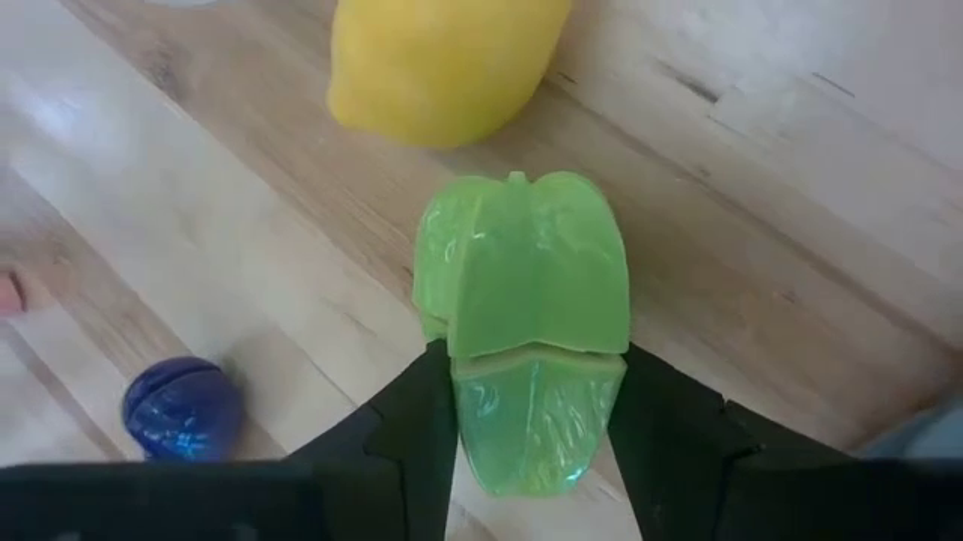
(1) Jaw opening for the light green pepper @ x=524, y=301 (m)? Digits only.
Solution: 0.042
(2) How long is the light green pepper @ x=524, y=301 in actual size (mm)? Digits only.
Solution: 65
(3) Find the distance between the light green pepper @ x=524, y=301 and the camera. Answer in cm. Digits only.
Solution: 8.8
